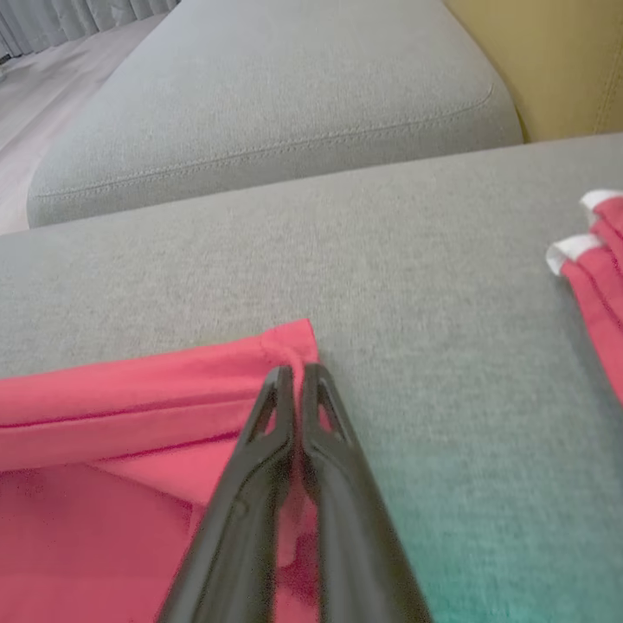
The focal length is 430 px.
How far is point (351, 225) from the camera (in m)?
0.225
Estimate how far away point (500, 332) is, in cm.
15.7
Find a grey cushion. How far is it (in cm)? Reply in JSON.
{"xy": [267, 92], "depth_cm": 43.6}
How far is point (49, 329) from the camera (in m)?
0.212
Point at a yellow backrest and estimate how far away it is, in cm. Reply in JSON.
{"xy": [613, 66], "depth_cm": 31.3}
